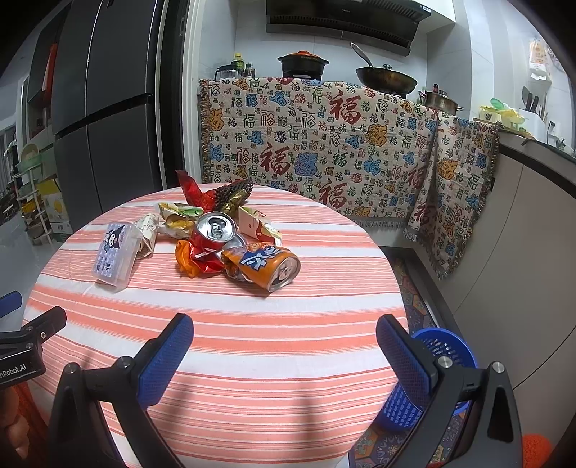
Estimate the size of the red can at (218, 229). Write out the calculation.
Real size ≈ 6.4 cm
Endpoints: (190, 239), (235, 224)
Apparent size = √((235 − 190)² + (239 − 224)²) = 47 px
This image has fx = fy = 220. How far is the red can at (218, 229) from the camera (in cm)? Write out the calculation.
Distance = focal length × real size ÷ apparent size = 220 × 6.4 ÷ 47 = 30.0 cm
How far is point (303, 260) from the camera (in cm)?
33.8
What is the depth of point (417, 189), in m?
0.83
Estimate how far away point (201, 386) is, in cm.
16.6
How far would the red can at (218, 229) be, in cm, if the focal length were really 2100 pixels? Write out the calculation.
Distance = focal length × real size ÷ apparent size = 2100 × 6.4 ÷ 47 = 286.0 cm
